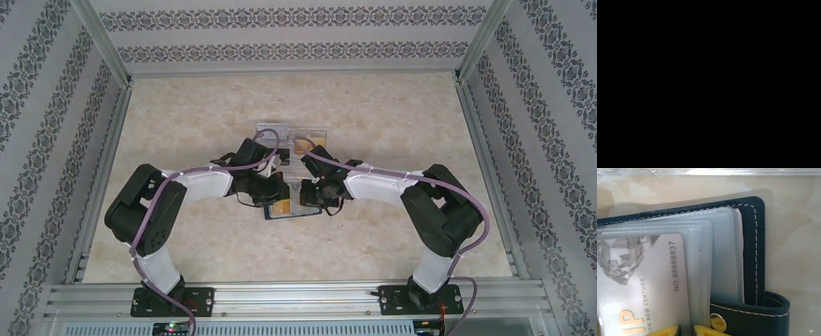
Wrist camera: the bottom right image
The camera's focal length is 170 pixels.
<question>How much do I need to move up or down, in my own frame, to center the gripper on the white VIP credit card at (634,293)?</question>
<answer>up by 0.024 meters</answer>
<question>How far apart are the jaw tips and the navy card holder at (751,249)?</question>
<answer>0.055 meters</answer>
